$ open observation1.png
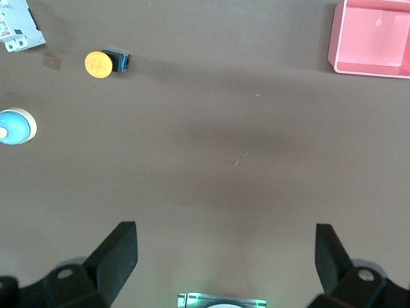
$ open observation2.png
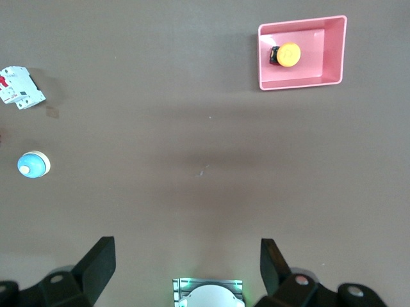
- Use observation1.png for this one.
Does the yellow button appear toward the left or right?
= left
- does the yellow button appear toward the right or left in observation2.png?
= right
